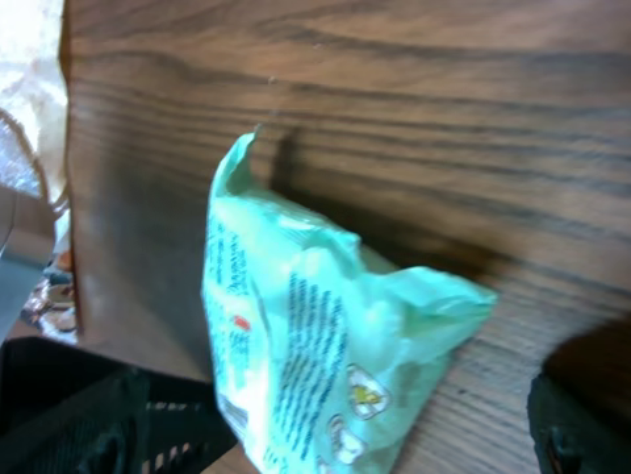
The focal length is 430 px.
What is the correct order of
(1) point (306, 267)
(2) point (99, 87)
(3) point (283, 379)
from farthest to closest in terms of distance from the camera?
(2) point (99, 87), (3) point (283, 379), (1) point (306, 267)

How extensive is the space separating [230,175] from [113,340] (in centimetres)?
19.5

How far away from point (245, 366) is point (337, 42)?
0.299 feet

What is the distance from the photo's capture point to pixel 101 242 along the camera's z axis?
0.233 meters

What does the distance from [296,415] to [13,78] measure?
0.659 ft

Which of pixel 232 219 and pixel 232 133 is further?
pixel 232 133

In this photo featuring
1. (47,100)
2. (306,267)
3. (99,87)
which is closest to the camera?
(306,267)

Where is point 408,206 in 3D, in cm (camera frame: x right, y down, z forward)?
(2.3, -0.8, 10.4)

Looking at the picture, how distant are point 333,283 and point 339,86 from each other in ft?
0.168

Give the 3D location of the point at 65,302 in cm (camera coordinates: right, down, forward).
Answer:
(-15.4, 4.0, 27.5)

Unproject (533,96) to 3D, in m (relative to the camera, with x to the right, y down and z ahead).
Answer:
(0.042, -0.027, 0.079)

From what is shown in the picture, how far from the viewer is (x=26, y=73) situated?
203mm

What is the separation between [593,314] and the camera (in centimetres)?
8.2

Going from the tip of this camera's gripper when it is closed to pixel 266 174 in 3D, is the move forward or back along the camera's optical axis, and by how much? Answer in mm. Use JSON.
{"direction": "forward", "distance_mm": 40}

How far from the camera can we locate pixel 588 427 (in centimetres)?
6.9

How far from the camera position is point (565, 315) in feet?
0.280

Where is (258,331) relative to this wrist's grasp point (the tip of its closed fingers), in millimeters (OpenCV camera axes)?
(-22, -10, 19)

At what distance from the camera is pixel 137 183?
0.625 feet

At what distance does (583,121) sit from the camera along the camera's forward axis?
0.075 metres

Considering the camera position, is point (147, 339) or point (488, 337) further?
point (147, 339)

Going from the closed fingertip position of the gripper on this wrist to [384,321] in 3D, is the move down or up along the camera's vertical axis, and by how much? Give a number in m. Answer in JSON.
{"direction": "up", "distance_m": 0.017}

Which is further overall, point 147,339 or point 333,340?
point 147,339

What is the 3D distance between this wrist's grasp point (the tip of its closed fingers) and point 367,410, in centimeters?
0.9

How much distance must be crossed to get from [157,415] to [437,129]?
134 mm

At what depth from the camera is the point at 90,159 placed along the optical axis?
0.707ft

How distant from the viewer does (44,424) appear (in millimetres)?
71

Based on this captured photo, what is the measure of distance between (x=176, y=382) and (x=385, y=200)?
0.124 m
